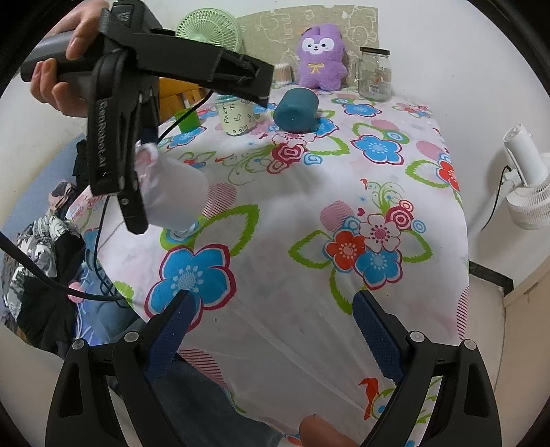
[request] distance from camera to the purple plush toy seen at (321, 62)?
a. 20.9cm
b. 29.4cm
c. 41.3cm
d. 14.9cm
[reply] c
[request] distance from camera to the spot at (158, 158)?
a. 26.1cm
b. 3.9cm
c. 13.9cm
d. 7.4cm
[reply] c
[request] distance from camera to the spot at (158, 240)?
a. 10.5cm
b. 21.2cm
[reply] b
